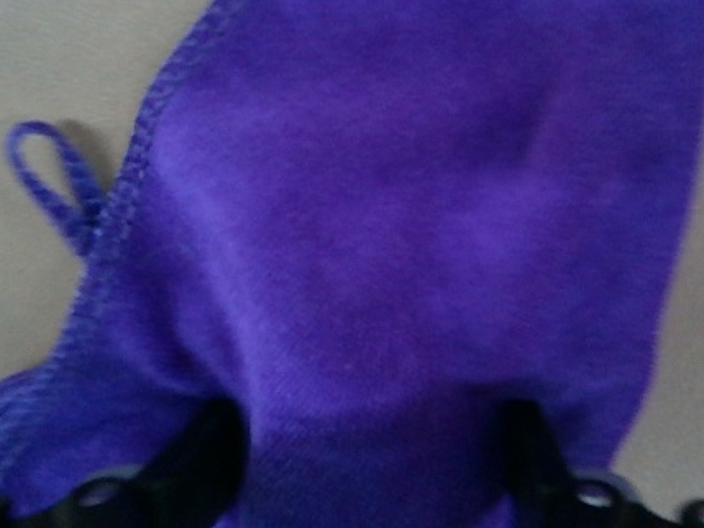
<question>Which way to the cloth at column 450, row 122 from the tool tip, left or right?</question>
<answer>right</answer>
